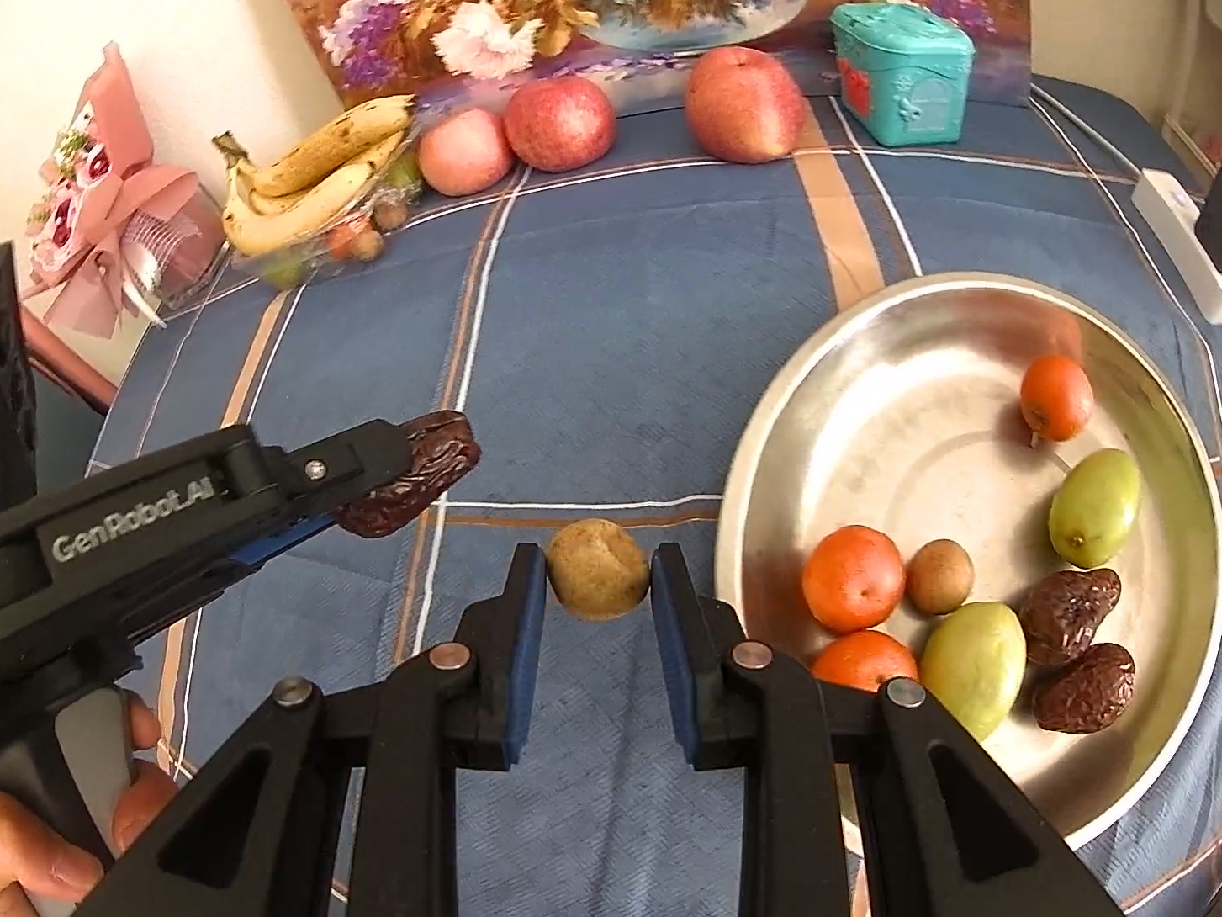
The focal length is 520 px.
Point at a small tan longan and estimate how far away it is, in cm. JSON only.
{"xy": [597, 569], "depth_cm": 11.7}
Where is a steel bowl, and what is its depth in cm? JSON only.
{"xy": [974, 320], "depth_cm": 17.6}
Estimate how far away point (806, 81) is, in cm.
30.0
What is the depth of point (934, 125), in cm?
23.9
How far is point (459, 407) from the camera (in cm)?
26.4
